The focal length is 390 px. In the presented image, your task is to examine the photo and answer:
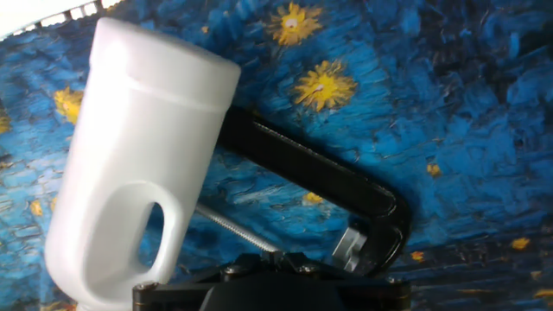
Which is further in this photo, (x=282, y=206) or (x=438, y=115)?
(x=282, y=206)

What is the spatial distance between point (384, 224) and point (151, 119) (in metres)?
0.251

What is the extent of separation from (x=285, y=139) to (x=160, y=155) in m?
0.130

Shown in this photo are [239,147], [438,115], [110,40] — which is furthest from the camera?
[239,147]

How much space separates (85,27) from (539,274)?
54.4 cm

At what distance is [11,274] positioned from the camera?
0.528m

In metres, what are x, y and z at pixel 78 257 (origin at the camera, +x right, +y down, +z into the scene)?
(-0.178, 0.094, 0.348)

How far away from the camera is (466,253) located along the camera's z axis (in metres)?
0.412

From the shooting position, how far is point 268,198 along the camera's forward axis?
43.3 cm

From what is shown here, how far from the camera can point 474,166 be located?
387mm

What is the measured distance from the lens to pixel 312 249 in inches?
17.35

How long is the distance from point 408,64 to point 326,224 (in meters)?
0.187

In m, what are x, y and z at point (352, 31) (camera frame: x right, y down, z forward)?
(0.070, -0.115, 0.375)

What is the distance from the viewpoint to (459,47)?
14.26 inches

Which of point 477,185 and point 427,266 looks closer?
point 477,185

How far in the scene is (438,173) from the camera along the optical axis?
1.296 feet

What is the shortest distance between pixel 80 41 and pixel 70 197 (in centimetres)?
18.2

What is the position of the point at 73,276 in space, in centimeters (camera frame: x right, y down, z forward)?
(-18.5, 11.2, 35.3)

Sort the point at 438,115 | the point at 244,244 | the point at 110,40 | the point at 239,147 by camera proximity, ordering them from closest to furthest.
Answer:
the point at 110,40 → the point at 438,115 → the point at 239,147 → the point at 244,244

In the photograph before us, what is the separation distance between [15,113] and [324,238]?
389mm

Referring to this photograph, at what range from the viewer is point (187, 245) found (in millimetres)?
464

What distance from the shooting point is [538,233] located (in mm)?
395

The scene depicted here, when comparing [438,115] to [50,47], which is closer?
[438,115]
